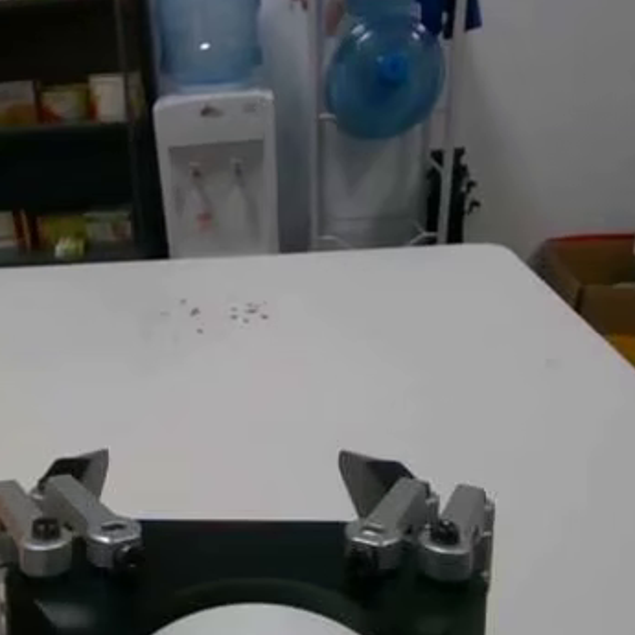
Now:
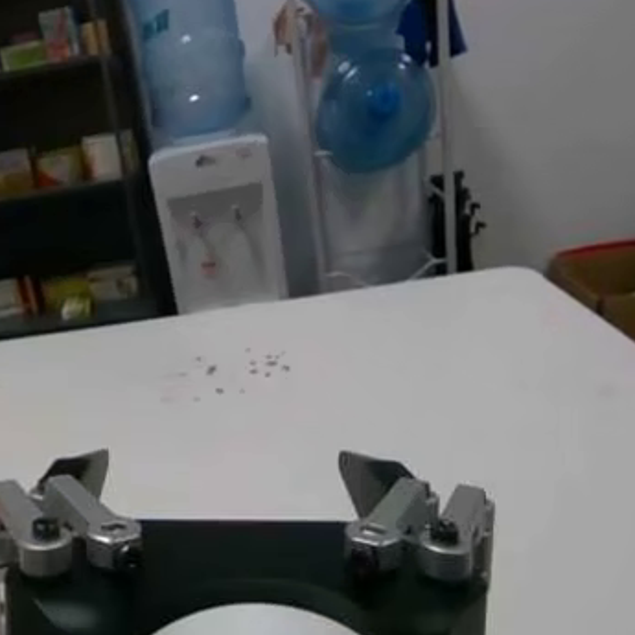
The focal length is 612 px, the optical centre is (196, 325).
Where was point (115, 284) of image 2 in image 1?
[110, 226]
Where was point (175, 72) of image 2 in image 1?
[189, 18]
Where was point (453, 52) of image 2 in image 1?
[468, 26]
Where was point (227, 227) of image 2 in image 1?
[225, 180]
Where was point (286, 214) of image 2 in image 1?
[285, 174]
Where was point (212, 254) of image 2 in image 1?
[208, 206]
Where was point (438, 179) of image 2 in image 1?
[439, 154]
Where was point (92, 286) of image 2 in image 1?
[88, 226]
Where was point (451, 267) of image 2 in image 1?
[441, 241]
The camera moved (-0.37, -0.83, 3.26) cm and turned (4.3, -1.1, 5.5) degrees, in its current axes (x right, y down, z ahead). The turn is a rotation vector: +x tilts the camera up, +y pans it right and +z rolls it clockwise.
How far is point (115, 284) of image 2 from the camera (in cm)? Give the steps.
Same point in image 1: (110, 226)
Lens distortion: small
Corrected for the turn = (110, 226) rotated by (-4.3, 1.1, -5.5) degrees = (116, 281)
Shift in y = 281 - 284 = -3 px, too small to triangulate
Depth ≈ 185.5 cm
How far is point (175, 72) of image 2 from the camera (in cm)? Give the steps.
Same point in image 1: (189, 18)
Lens distortion: small
Corrected for the turn = (189, 18) rotated by (-4.3, 1.1, -5.5) degrees = (175, 75)
Shift in y = 75 - 72 = 3 px, too small to triangulate
Depth ≈ 147.3 cm
